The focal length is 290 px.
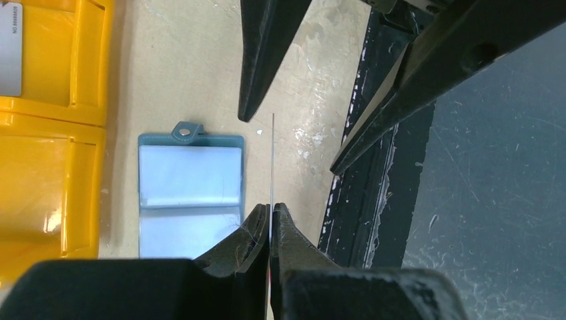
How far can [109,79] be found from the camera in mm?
279

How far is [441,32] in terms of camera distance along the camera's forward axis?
3.34 inches

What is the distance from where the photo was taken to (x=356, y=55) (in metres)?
0.347

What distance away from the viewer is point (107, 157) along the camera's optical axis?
10.92 inches

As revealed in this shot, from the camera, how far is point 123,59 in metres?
0.283

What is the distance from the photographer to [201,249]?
286mm

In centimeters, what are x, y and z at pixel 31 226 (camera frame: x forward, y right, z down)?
(25.9, -23.4, 5.8)

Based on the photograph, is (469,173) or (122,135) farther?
(469,173)

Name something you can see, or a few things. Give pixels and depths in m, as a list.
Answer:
- orange bin [93,60]: 0.242 m

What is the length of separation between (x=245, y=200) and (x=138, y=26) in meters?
0.209

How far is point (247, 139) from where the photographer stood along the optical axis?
313 millimetres

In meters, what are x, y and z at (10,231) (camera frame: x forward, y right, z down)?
(0.255, -0.249, 0.062)

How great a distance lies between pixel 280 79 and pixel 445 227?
27.9 cm

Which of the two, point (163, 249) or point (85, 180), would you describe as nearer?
point (85, 180)

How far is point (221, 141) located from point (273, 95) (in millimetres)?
78

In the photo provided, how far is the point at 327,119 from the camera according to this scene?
0.336 m

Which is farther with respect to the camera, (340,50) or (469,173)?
(469,173)

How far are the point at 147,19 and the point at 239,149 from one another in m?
0.163
